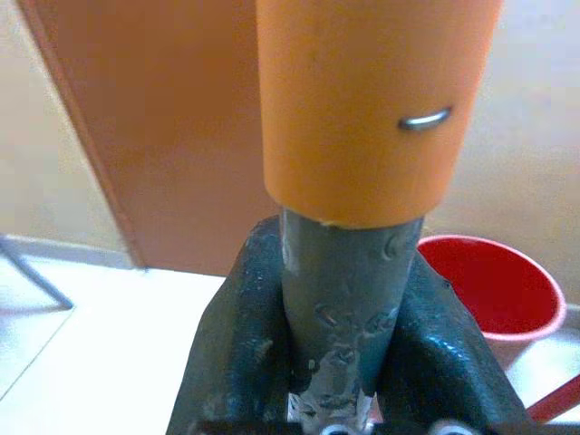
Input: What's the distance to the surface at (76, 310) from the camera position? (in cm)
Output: About 100.5 cm
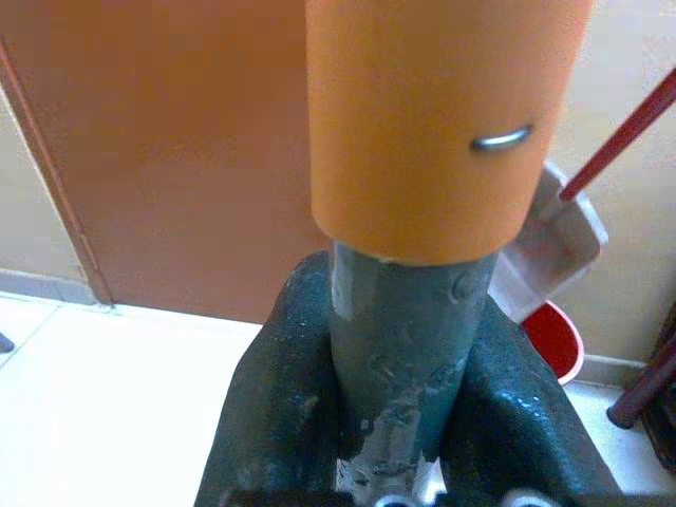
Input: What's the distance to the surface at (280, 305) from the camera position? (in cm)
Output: About 7.2 cm
